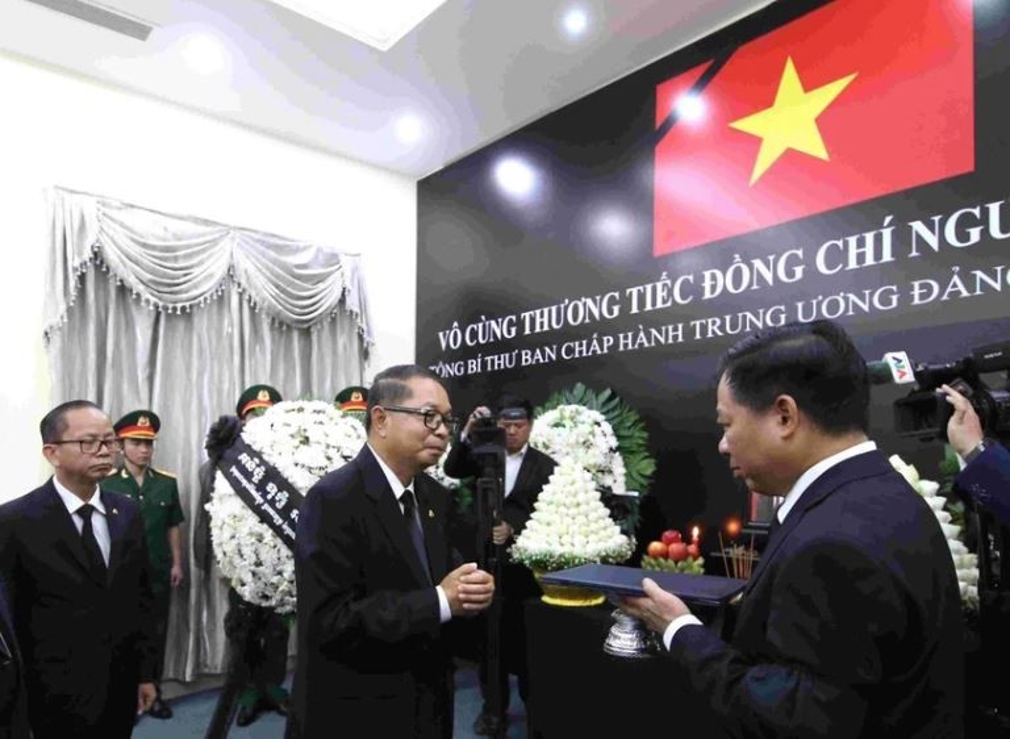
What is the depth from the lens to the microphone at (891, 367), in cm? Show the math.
Edges: (868, 370), (914, 370)
Actual size parallel to the image plane: about 10.6 cm
Apparent size = 914 - 868 = 46 px
Focal length: about 720 px
Distance = focal length * actual size / apparent size = 720 * 10.6 / 46 = 165.9 cm
